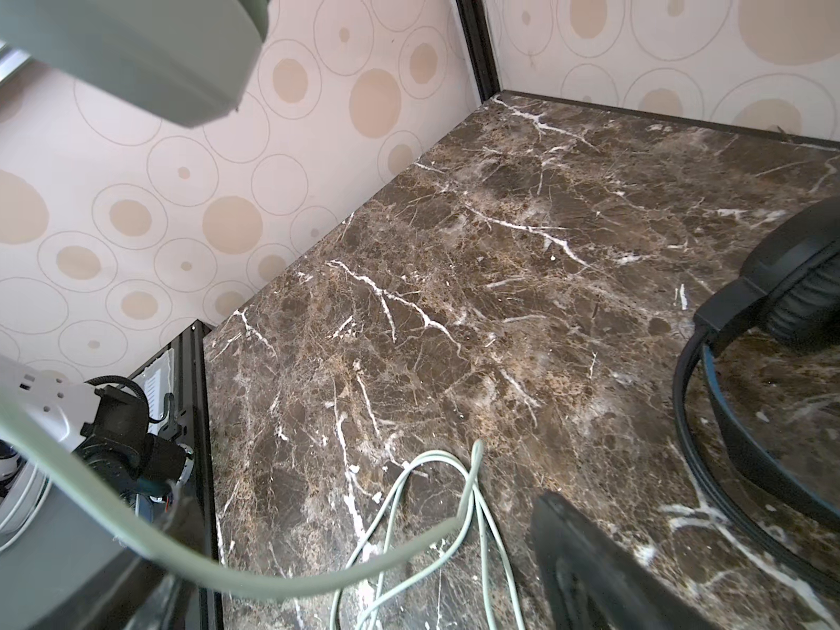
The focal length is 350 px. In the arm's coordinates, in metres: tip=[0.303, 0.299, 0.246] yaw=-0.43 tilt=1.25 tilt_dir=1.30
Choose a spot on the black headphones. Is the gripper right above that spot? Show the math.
Black headphones: at (778, 303)
Going straight down, the gripper lands at: (516, 601)
Gap right in the picture ≈ 0.206 m
Gap up in the picture ≈ 0.122 m
Picture right, in the arm's axes = (cos(yaw), sin(yaw)) = (cos(-0.43), sin(-0.43)) = (0.909, -0.417)
Picture up, in the arm's axes = (-sin(yaw), cos(yaw)) = (0.417, 0.909)
Move = gap right · picture right + gap up · picture up = 0.206 · (0.909, -0.417) + 0.122 · (0.417, 0.909) = (0.238, 0.025) m
Goal = tip + move = (0.303, 0.299) + (0.238, 0.025) = (0.541, 0.324) m
Length of the move = √(0.238² + 0.025²) = 0.239 m
Lined up (within 0.02 m)? 0.239 ≥ 0.02, so no
